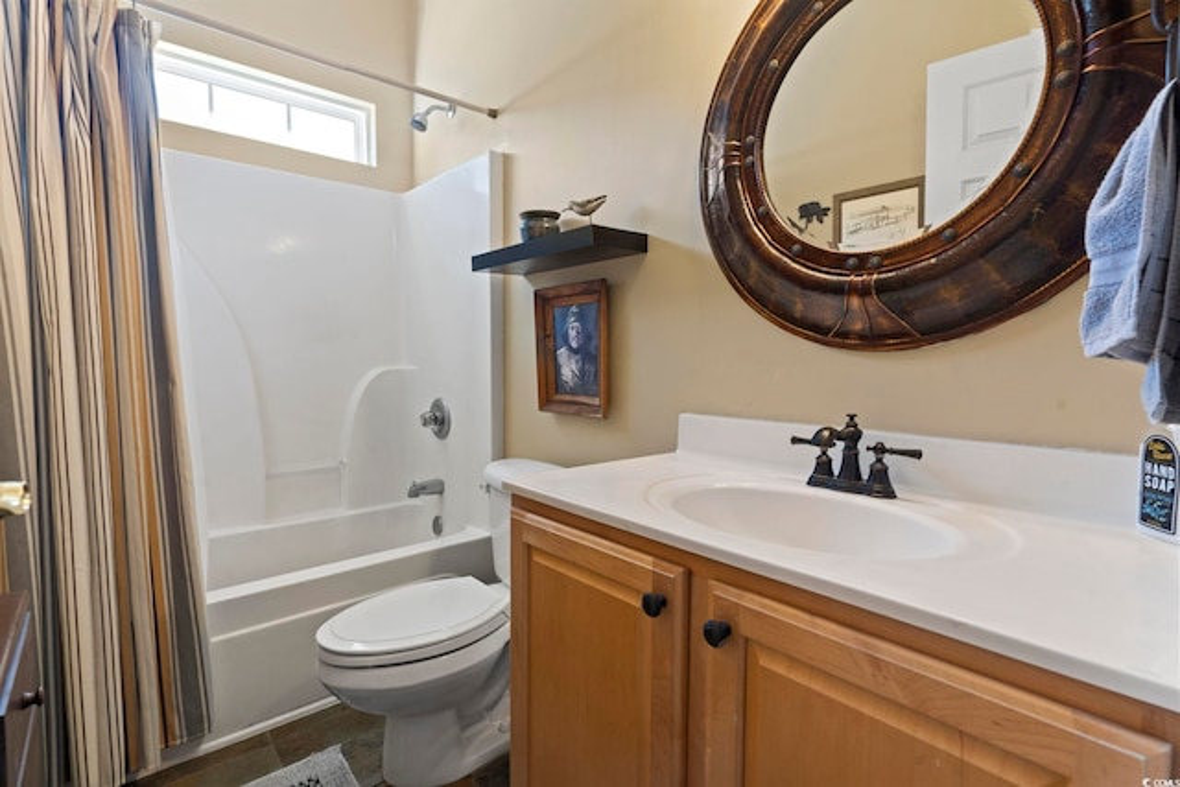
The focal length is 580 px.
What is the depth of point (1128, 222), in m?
0.632
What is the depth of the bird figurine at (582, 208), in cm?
166.6
